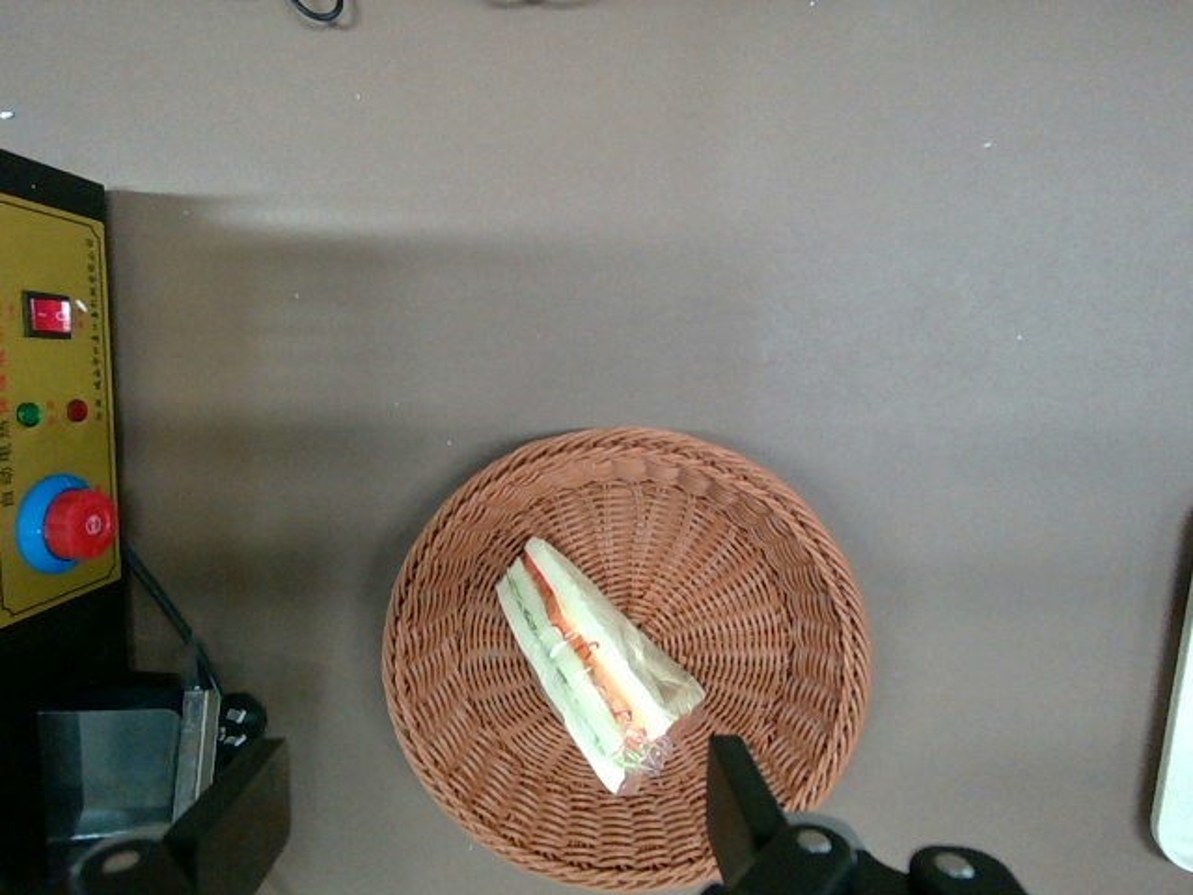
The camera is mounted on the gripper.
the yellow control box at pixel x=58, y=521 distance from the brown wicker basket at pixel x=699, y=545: 0.373 meters
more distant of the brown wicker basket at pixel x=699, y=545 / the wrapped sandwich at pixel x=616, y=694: The brown wicker basket
